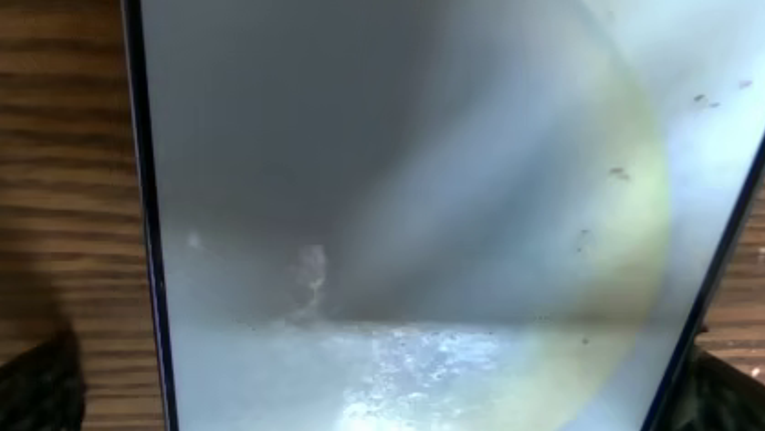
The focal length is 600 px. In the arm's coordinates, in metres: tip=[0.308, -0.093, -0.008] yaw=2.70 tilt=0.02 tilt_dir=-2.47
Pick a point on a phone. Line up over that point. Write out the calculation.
Phone: at (475, 33)
Going straight down, the gripper lands at: (339, 375)
Gap right in the image ≈ 0.014 m
Gap up in the image ≈ 0.057 m
Image right, in the arm's axes = (cos(yaw), sin(yaw)) = (cos(2.70), sin(2.70)) = (-0.904, 0.427)
Image up, in the arm's axes = (-sin(yaw), cos(yaw)) = (-0.427, -0.904)
Move = gap right * image right + gap up * image up = 0.014 * (-0.904, 0.427) + 0.057 * (-0.427, -0.904) = (-0.037, -0.046) m
New position = tip + move = (0.308, -0.093) + (-0.037, -0.046) = (0.271, -0.139) m
Distance to move = sqrt((-0.037)^2 + (-0.046)^2) = 0.059 m
Lined up to begin with (within 0.02 m)? 0.059 >= 0.02, so no
